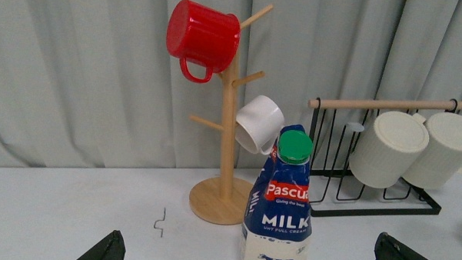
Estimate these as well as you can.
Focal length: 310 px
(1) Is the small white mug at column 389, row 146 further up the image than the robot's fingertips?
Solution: Yes.
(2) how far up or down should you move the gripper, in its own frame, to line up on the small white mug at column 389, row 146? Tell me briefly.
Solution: Move 10.9 cm down.
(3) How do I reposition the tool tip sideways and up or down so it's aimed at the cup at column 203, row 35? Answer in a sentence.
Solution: Aligning the claw with the cup at column 203, row 35 in the end effector's frame takes 2.3 cm left and 2.8 cm up.
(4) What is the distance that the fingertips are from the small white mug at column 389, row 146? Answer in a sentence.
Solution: The small white mug at column 389, row 146 lies roughly 38.8 cm from the fingertips.
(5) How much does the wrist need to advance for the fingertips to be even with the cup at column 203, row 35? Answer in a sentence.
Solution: Along the gripper's pointing direction, the cup at column 203, row 35 lies ahead of the fingertips by 30.1 cm.
